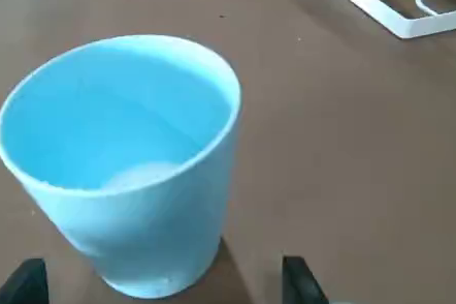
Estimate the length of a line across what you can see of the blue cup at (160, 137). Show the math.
Real size ≈ 7.3 cm
Edge pixels: (55, 226), (235, 75)
Size in the image = √((235 - 55)² + (226 - 75)²) = 235 px
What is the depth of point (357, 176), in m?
0.200
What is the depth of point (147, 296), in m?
0.161
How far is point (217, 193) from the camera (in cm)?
13.0
